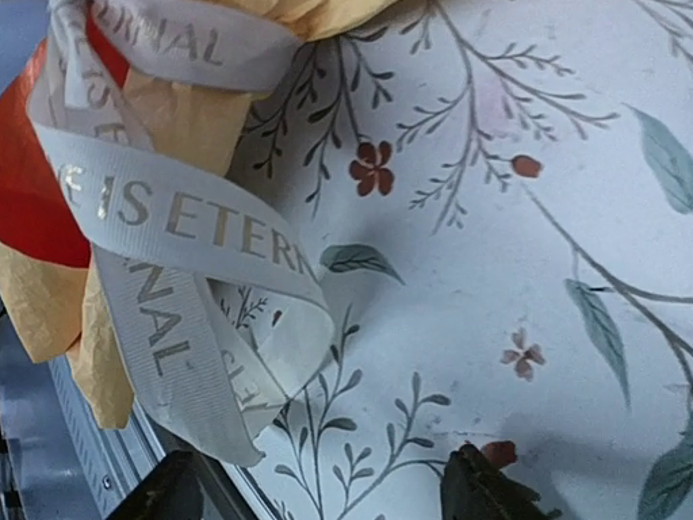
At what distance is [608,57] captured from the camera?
3.55 inches

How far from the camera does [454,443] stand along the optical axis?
111 mm

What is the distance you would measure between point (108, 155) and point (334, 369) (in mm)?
90

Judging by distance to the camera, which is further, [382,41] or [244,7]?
[382,41]

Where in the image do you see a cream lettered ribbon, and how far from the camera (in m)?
(177, 218), 0.086 m

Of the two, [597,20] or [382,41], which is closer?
[597,20]

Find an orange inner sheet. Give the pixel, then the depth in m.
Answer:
(8, 171), 0.110 m

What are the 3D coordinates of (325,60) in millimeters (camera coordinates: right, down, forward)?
(-7, -71, 153)

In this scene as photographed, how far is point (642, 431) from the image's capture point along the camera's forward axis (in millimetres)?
81

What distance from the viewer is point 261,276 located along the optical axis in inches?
3.72

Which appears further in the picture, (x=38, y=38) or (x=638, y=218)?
(x=38, y=38)

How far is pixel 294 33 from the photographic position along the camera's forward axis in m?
0.113

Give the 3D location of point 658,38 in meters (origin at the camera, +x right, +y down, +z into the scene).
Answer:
(0.073, -0.049, 0.081)

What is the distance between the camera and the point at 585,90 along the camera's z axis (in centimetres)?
9.4

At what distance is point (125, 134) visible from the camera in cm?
8.8

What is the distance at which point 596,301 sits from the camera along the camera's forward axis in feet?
0.299

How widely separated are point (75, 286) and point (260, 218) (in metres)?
0.080

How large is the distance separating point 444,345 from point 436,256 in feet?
0.076

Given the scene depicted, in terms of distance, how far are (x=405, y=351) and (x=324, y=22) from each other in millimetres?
92
